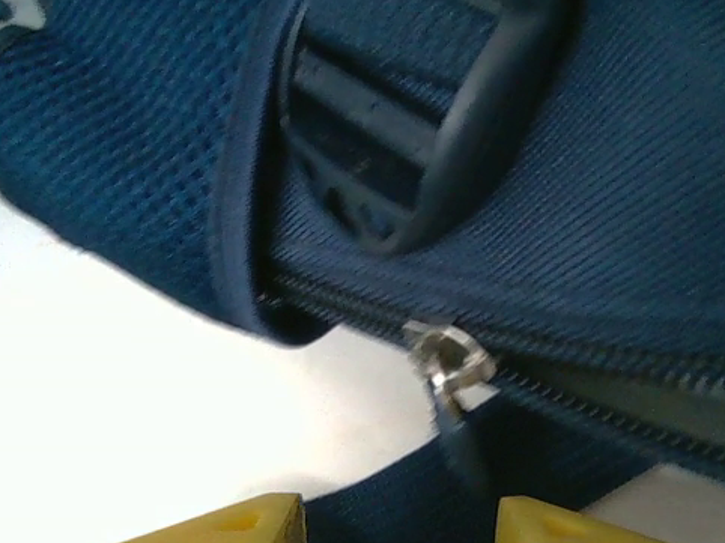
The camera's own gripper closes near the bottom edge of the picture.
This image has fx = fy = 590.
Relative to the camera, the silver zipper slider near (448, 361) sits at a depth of 8 cm.
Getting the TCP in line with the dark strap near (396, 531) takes 0 cm left and 1 cm down.
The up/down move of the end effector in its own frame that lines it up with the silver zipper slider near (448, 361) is 3 cm up.
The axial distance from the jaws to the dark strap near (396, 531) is 1 cm.
